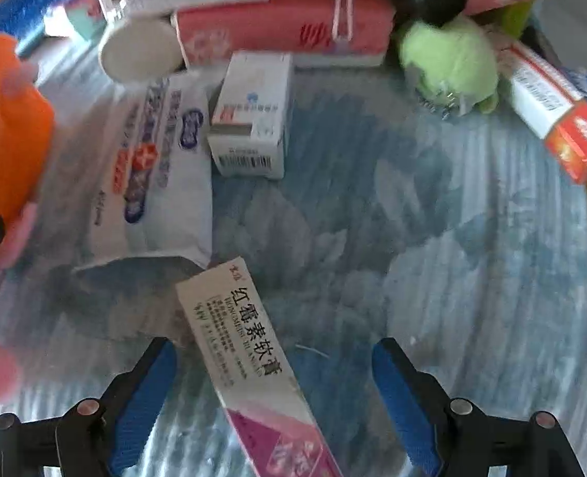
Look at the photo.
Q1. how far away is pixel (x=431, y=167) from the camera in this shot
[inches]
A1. 6.0

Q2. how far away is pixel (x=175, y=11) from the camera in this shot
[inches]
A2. 4.7

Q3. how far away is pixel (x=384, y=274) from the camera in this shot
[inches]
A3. 5.3

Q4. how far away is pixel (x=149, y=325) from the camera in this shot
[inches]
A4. 4.9

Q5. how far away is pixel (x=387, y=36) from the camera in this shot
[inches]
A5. 5.8

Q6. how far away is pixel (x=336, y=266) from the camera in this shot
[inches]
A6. 5.3

